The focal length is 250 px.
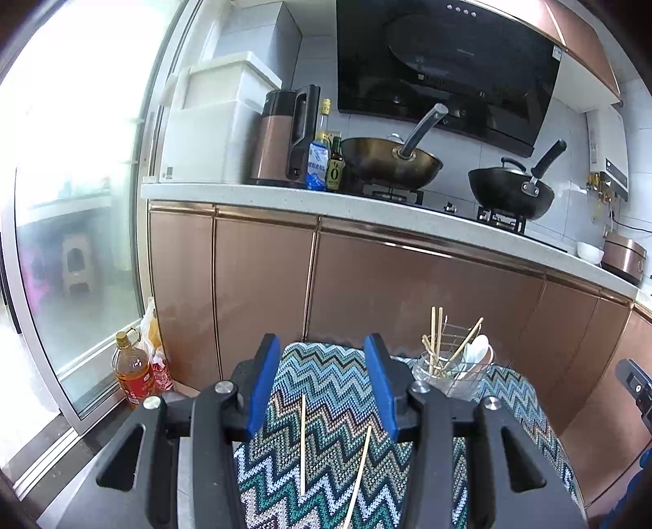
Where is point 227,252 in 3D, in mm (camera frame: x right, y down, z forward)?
(-231, -53, 578)

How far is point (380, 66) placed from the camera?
26.49 inches

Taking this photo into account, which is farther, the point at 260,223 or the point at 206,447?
the point at 260,223

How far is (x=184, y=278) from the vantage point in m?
0.634

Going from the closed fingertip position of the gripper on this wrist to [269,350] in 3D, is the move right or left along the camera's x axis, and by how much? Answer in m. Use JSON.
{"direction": "left", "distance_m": 0.023}

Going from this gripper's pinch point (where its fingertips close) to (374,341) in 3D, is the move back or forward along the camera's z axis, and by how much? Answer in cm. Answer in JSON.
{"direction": "back", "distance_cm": 1.8}

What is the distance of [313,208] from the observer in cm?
50.0

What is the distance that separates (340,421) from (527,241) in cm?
52.9

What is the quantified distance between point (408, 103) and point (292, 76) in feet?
1.800

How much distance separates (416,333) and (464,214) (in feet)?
2.289

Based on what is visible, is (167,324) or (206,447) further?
(167,324)

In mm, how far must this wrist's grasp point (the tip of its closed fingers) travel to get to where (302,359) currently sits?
406

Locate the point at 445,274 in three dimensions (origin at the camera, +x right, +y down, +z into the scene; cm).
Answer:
(25.9, 0.2, 48.6)

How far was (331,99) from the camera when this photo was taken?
92.1cm

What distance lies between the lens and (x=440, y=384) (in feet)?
1.186

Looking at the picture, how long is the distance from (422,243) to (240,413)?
1.575 ft

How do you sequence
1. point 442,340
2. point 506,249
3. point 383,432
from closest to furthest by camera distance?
1. point 383,432
2. point 506,249
3. point 442,340

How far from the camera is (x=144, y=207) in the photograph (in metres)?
0.709

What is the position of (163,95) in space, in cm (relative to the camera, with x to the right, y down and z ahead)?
(-49.2, -55.1, 50.2)

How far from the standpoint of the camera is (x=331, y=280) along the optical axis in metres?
0.544

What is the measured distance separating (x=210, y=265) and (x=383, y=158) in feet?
1.759

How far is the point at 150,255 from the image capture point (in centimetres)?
64.5

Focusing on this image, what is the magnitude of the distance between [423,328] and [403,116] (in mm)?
845

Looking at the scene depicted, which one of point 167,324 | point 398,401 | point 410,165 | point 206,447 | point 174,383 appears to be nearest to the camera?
point 206,447

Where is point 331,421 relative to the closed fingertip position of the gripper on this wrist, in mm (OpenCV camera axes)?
(14, 209, 231)

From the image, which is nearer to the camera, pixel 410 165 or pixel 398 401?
pixel 398 401

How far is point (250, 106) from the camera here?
0.541 meters
